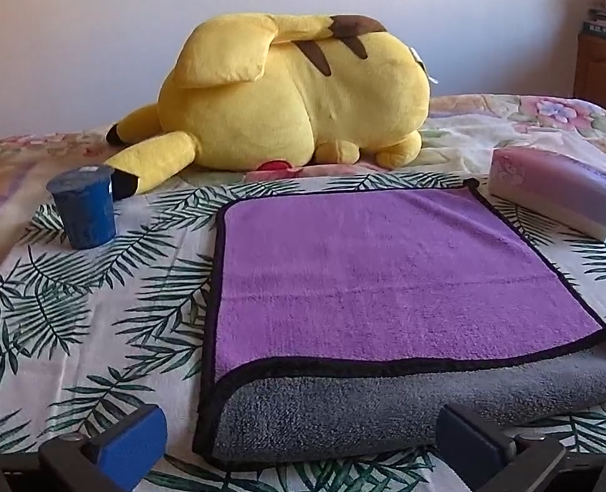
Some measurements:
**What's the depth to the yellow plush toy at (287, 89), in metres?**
roughly 0.593 m

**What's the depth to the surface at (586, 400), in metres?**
roughly 0.226 m

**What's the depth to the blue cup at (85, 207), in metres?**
roughly 0.392 m

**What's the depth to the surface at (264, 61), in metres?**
roughly 0.572 m

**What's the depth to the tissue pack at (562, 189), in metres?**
roughly 0.437 m

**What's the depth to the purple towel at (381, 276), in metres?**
roughly 0.352 m

